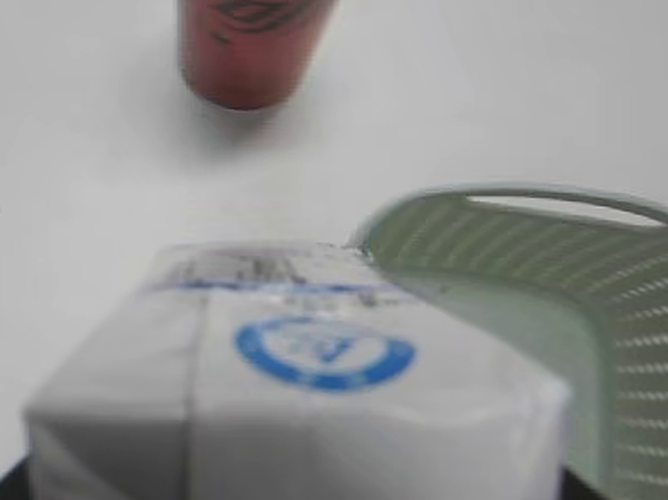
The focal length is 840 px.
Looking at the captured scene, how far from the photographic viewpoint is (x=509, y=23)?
14.48 inches

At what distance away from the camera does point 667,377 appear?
318 mm

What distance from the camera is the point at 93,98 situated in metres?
0.334

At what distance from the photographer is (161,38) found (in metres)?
0.341

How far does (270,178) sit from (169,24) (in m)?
0.076

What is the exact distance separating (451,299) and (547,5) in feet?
0.448

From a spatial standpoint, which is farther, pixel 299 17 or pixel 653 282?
pixel 653 282

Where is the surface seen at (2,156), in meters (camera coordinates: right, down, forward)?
(-0.130, -0.037, 0.325)

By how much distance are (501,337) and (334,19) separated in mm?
150

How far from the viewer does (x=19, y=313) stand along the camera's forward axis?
0.319m

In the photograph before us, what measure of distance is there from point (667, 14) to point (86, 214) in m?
0.265

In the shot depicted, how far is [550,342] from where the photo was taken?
34.9cm

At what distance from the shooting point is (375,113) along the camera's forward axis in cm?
35.3

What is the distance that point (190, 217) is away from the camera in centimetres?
33.5

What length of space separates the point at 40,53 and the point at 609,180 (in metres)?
0.243

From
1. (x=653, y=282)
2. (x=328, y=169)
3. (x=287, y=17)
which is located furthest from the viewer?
(x=328, y=169)

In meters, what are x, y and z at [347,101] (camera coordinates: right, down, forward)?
(0.006, -0.062, 0.352)

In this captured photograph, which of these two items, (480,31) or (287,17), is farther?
(480,31)

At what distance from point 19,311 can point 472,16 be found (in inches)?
8.83

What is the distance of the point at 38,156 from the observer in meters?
0.328

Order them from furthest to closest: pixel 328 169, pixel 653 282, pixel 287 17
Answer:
pixel 328 169 → pixel 653 282 → pixel 287 17

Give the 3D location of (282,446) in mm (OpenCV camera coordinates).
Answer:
(-4, 14, 61)

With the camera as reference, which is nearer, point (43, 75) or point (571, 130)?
point (43, 75)
